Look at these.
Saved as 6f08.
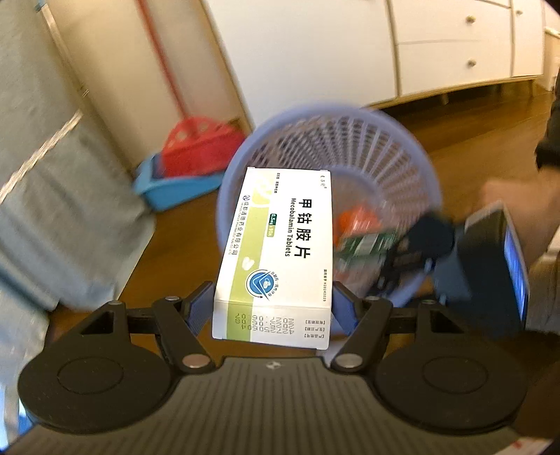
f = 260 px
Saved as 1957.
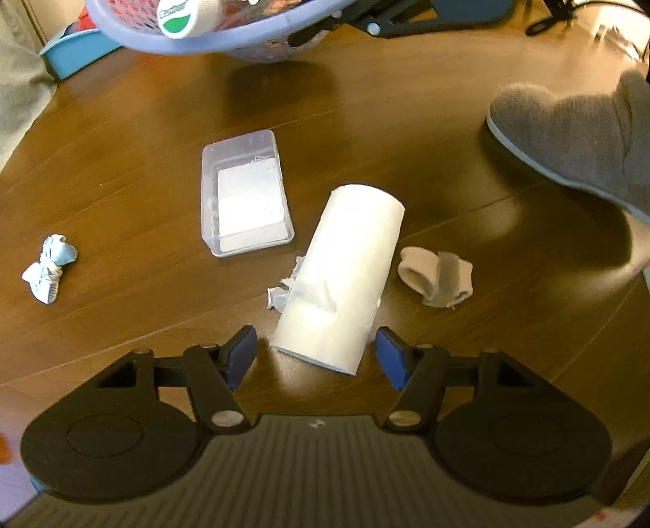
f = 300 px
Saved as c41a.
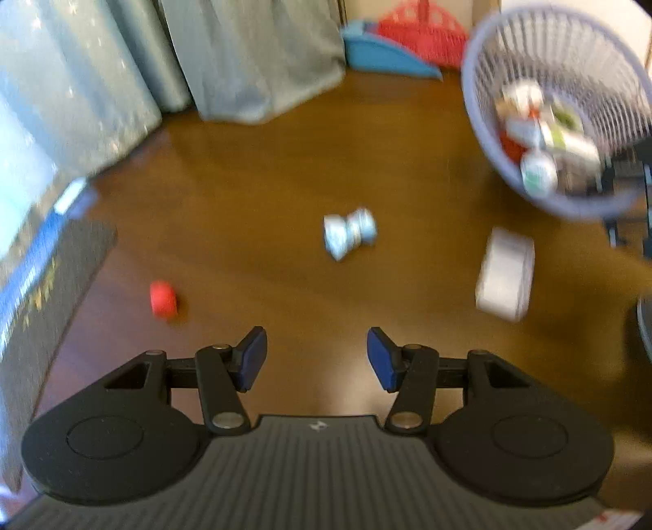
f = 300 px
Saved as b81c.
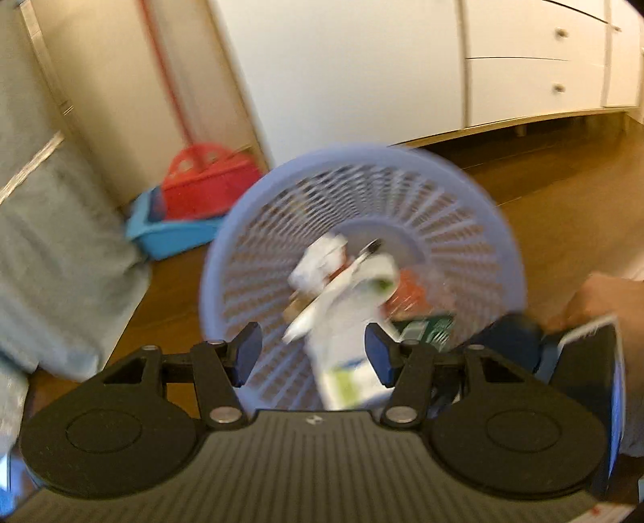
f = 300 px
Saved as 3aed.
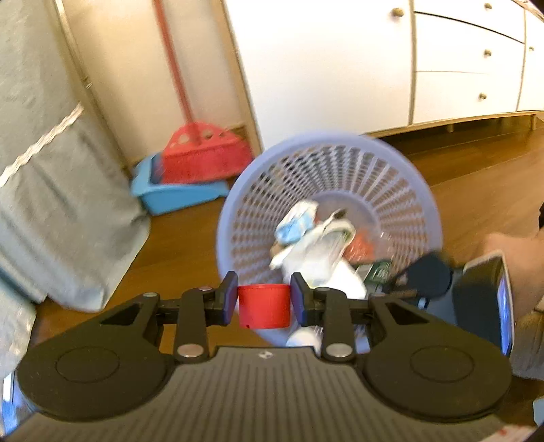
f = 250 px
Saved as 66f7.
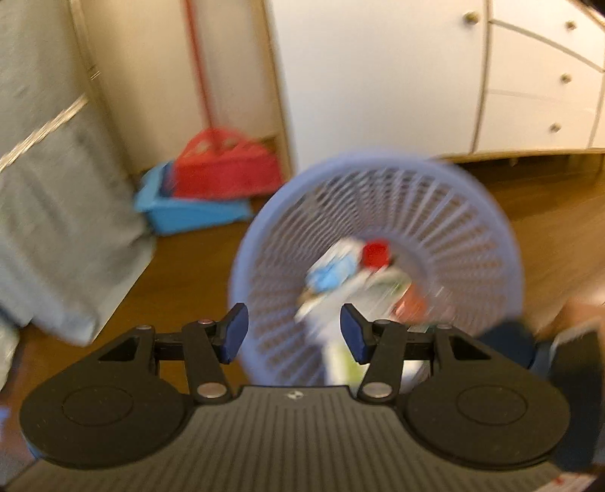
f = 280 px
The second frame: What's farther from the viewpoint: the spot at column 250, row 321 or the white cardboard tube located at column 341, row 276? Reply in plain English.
Looks like the spot at column 250, row 321.
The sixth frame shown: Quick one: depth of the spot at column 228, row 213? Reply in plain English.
587 millimetres from the camera.
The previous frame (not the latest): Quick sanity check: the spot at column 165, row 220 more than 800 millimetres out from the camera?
no
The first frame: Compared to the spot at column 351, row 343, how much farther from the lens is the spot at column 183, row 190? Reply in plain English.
By about 589 millimetres.
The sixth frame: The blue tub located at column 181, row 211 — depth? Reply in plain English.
It's 557 millimetres away.
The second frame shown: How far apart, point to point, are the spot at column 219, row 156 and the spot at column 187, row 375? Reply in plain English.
They're about 195 millimetres apart.
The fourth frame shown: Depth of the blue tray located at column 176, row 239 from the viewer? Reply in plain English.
About 578 millimetres.
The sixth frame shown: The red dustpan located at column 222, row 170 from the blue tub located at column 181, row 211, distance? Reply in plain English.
Roughly 129 millimetres.
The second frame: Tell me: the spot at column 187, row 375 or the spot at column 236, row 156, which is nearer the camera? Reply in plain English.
The spot at column 187, row 375, it seems.
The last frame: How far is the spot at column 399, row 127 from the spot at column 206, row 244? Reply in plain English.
Roughly 429 millimetres in a straight line.
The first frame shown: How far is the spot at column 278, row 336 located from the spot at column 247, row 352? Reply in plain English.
About 283 millimetres apart.
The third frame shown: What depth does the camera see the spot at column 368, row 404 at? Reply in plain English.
Estimated at 255 millimetres.
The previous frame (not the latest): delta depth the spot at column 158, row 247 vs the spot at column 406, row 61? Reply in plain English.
About 183 millimetres further away.
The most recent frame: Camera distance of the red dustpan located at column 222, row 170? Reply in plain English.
That's 590 millimetres.
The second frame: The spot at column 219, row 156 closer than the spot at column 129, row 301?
no
